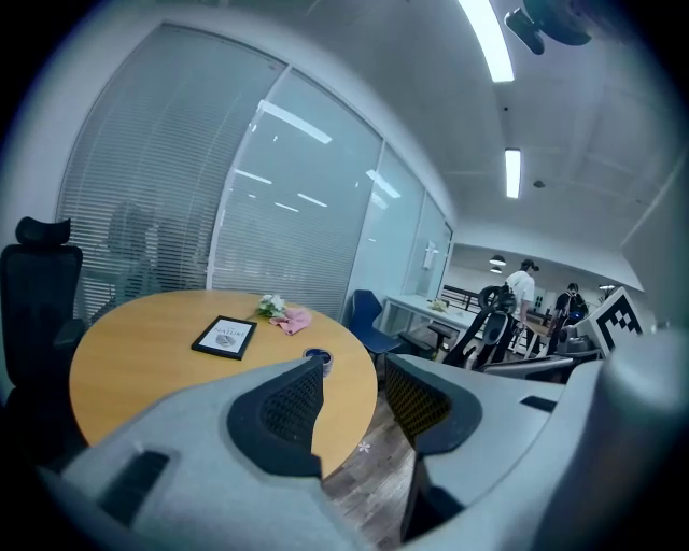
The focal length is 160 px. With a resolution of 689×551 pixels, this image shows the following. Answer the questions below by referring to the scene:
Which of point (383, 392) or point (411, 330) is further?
point (411, 330)

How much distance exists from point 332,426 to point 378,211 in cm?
163.4

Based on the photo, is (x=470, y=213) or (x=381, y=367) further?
(x=470, y=213)

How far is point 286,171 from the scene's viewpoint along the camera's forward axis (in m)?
0.905

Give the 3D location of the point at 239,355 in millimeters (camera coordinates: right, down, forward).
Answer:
(-302, 220, 373)

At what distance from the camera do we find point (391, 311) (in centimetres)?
205.9

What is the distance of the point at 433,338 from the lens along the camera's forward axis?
8.858 feet

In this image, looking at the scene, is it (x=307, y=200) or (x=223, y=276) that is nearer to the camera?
(x=223, y=276)

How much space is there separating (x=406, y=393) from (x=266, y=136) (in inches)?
49.66

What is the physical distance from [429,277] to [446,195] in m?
1.604

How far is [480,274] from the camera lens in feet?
12.028

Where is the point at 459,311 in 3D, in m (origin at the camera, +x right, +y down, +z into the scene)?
(1.423, 0.459, 1.854)

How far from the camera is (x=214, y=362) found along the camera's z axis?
0.325 meters

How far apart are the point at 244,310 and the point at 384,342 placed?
1.191m

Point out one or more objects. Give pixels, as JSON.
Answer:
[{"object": "tape", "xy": [325, 362]}]

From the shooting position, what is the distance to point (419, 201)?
204.8 cm

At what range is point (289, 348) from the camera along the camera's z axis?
507 mm

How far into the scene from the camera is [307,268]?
1184mm
